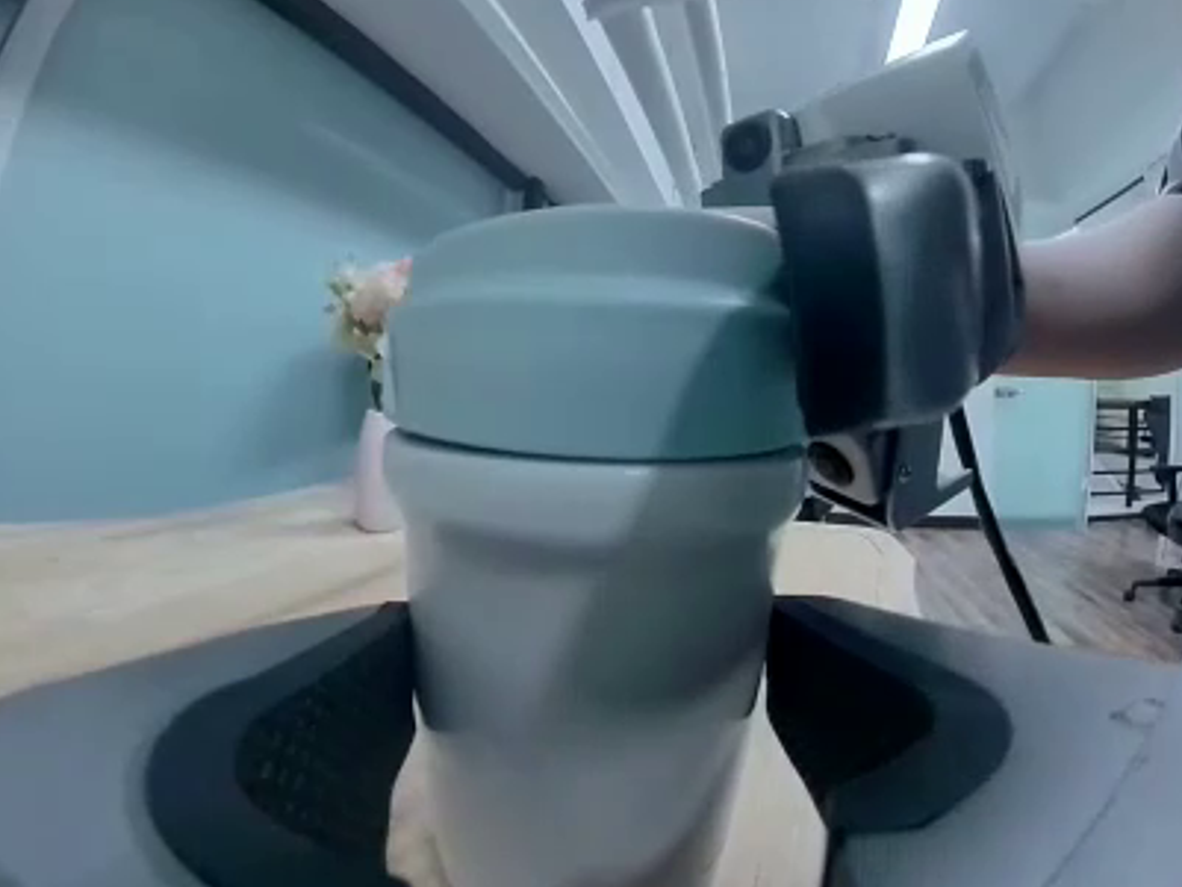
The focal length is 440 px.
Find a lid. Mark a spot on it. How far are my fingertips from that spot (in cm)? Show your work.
Where the fingertips would meet: at (613, 597), depth ≈ 11.0 cm
Lid: at (561, 331), depth ≈ 5.5 cm
Forward = object depth - fingertip depth = 5.5 - 11.0 = -5.5 cm
Right of the fingertips ≈ -1.1 cm
Down from the fingertips ≈ -6.1 cm
Distance = √(forward² + right² + down²) = √((-5.5)² + (-1.1)² + (-6.1)²) = 8.3 cm
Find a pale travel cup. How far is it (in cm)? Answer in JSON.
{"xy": [593, 449], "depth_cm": 5.7}
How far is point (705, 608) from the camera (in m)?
0.063
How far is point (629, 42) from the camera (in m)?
1.168
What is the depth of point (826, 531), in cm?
50.5
